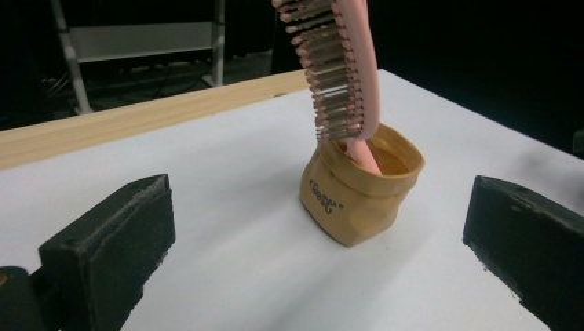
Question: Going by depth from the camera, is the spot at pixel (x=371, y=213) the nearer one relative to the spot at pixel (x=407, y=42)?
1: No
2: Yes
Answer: 2

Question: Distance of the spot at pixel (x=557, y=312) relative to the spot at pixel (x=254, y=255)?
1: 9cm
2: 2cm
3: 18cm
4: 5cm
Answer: 3

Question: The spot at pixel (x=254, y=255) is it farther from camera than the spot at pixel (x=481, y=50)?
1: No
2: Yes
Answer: 1

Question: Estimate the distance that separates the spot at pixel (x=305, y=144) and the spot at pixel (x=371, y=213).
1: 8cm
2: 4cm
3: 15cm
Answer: 3

